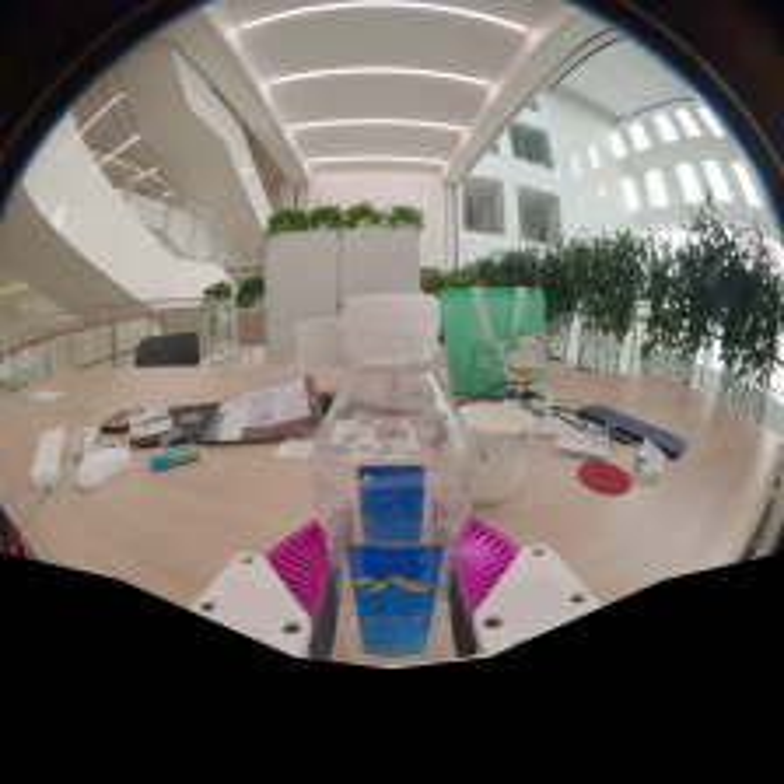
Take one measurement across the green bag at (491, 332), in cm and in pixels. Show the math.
Actual size ~ 21.7 cm
Edges: (491, 288), (491, 383)
Size in pixels = 383 - 288 = 95 px
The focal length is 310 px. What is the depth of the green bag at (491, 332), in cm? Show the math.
Depth = focal length * actual size / size in pixels = 310 * 21.7 / 95 = 70.8 cm
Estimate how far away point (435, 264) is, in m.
7.10
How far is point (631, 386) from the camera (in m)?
0.88
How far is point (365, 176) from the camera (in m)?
6.47
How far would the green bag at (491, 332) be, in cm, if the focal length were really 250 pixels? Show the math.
Depth = focal length * actual size / size in pixels = 250 * 21.7 / 95 = 57.1 cm
